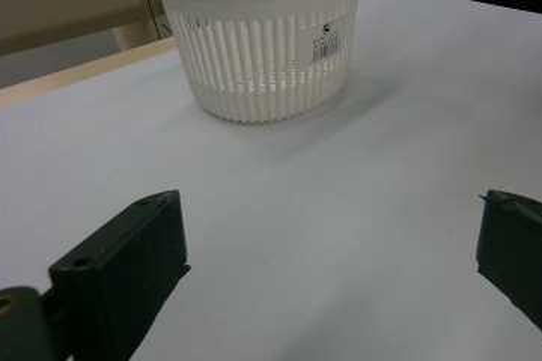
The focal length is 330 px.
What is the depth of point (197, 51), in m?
0.233
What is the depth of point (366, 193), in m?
0.211
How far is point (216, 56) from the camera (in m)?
0.229
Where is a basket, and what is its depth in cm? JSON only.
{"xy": [261, 56], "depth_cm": 22.5}
